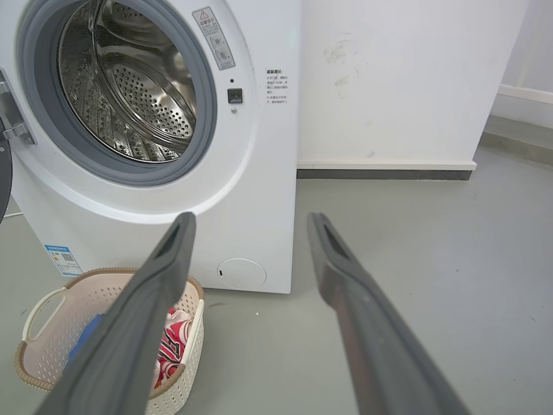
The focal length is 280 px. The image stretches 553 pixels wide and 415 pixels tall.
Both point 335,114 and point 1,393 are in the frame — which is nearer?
point 1,393

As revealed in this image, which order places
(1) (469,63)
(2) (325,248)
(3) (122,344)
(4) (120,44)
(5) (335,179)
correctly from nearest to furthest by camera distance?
(3) (122,344)
(2) (325,248)
(4) (120,44)
(1) (469,63)
(5) (335,179)

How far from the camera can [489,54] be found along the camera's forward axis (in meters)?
0.91

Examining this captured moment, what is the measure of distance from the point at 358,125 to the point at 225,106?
722 millimetres

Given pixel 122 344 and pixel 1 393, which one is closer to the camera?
pixel 122 344

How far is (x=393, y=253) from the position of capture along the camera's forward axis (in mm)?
847

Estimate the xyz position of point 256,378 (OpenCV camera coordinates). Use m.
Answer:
(-0.041, 0.339, 0.558)

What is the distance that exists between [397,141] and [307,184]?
0.36 m

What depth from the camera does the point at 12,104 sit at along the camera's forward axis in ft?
1.47

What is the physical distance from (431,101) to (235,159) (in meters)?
0.82

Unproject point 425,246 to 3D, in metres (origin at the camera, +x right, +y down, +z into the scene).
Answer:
(0.431, 0.114, 0.868)

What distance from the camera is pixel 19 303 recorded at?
26.57 inches

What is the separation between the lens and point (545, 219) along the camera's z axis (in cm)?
96.9

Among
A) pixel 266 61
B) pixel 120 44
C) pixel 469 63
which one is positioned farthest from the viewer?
pixel 469 63

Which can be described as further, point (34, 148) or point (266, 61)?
point (34, 148)

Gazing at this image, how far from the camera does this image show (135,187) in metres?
0.55

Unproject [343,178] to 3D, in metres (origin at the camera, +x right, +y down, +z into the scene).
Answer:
(0.268, -0.117, 1.186)

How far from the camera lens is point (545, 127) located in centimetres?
144.2

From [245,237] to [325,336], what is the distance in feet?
0.93

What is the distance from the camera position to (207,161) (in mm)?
503

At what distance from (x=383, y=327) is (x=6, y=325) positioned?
3.042ft

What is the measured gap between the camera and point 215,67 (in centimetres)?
41.2

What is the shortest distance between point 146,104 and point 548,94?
5.619ft
